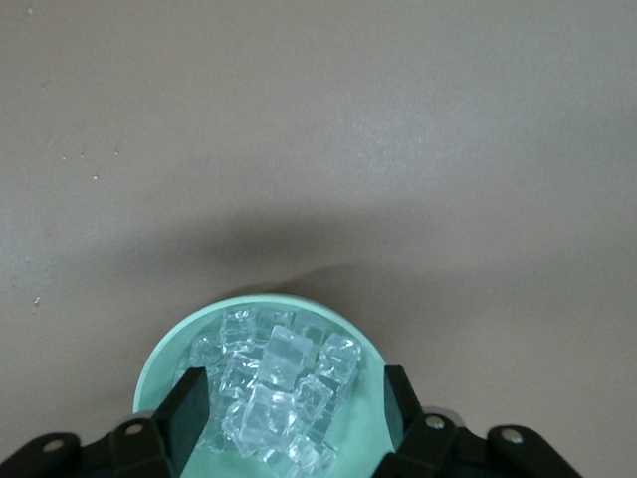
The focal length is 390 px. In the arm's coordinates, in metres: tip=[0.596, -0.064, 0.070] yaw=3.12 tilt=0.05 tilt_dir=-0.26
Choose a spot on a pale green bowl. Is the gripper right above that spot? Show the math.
Pale green bowl: pixel (359, 435)
Going straight down, the gripper lands at: (304, 338)
Offset right in the image ≈ 0.030 m
Offset up in the image ≈ -0.054 m
Image right, in the arm's axes = (cos(yaw), sin(yaw)) = (cos(3.12), sin(3.12)) = (-1.000, 0.022)
Image up, in the arm's axes = (-sin(yaw), cos(yaw)) = (-0.022, -1.000)
Move = offset right * image right + offset up * image up = 0.030 * (-1.000, 0.022) + (-0.054) * (-0.022, -1.000) = (-0.029, 0.055) m
Goal = tip + move = (0.596, -0.064) + (-0.029, 0.055) = (0.567, -0.009) m
Length of the move = sqrt((-0.029)^2 + 0.055^2) = 0.062 m
Lined up (within 0.02 m)? 0.062 >= 0.02, so no
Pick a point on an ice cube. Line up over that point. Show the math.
Ice cube: pixel (237, 378)
Going straight down, the gripper lands at: (304, 338)
Offset right in the image ≈ -0.038 m
Offset up in the image ≈ -0.025 m
Image right, in the arm's axes = (cos(yaw), sin(yaw)) = (cos(3.12), sin(3.12)) = (-1.000, 0.022)
Image up, in the arm's axes = (-sin(yaw), cos(yaw)) = (-0.022, -1.000)
Move = offset right * image right + offset up * image up = -0.038 * (-1.000, 0.022) + (-0.025) * (-0.022, -1.000) = (0.039, 0.024) m
Goal = tip + move = (0.596, -0.064) + (0.039, 0.024) = (0.635, -0.040) m
Length of the move = sqrt(0.039^2 + 0.024^2) = 0.046 m
Already lined up (within 0.02 m)? 0.046 >= 0.02, so no
